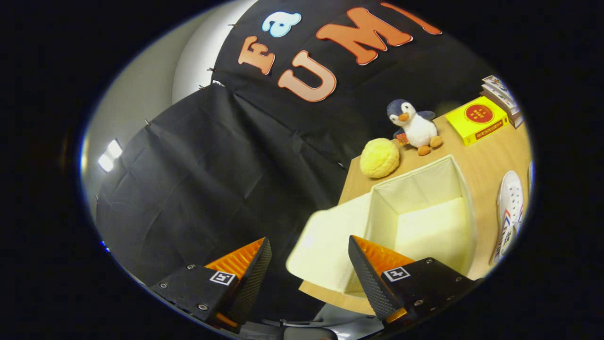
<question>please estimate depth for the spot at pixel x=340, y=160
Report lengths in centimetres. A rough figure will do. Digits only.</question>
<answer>109</answer>
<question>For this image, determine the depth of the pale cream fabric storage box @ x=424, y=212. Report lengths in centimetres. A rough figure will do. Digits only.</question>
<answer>30</answer>
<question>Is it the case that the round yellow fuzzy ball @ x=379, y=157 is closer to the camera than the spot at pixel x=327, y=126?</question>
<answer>Yep</answer>
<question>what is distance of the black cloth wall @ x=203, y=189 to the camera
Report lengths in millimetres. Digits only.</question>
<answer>693</answer>
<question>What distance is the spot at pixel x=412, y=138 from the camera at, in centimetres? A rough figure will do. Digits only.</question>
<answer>44</answer>
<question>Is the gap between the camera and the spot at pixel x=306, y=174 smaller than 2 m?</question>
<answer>Yep</answer>
